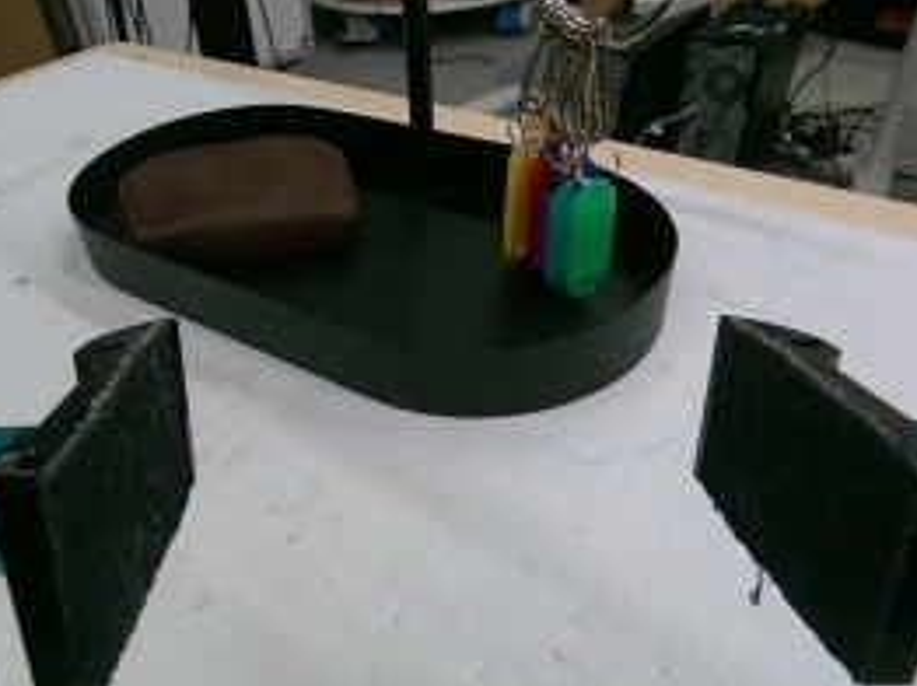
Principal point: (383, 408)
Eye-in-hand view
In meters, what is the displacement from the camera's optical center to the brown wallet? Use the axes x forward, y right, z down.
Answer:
(0.340, -0.061, -0.092)
